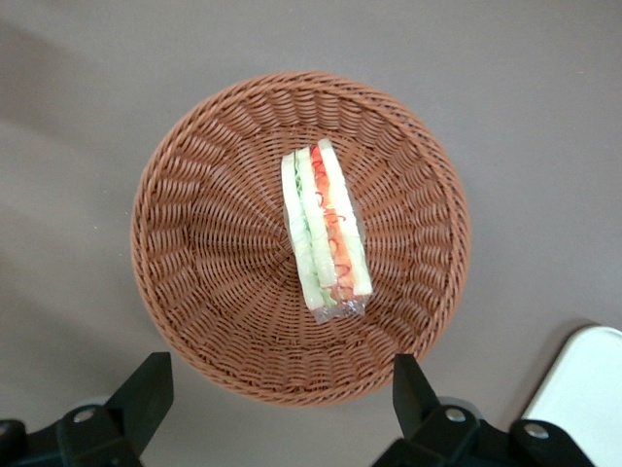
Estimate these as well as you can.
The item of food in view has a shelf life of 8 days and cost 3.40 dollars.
Give me the side offset to the spot at pixel [588, 399], measured from the fingertips. Answer in a sentence. The horizontal offset in the image from the tool tip to the spot at pixel [588, 399] is 302mm to the right.
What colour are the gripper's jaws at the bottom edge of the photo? Black
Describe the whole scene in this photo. A wrapped sandwich with pale bread and a red and green filling lies in a round, brown woven basket on a plain grey surface. Two black gripper parts reach in from the bottom edge. Part of a white object with a rounded corner is visible at the lower right.
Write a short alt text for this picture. A packaged sandwich in a round wicker basket, seen from above by a gripper camera.
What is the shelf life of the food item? 8 days
Which of the basket at pixel [214, 292] and the sandwich at pixel [326, 229] is closer to the fingertips of the robot arm? Answer in a sentence. Of the two candidates, the basket at pixel [214, 292] and the sandwich at pixel [326, 229], the one nearest the TCP is the sandwich.
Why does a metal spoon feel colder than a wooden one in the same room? Metal conducts heat away from your hand faster than wood does.
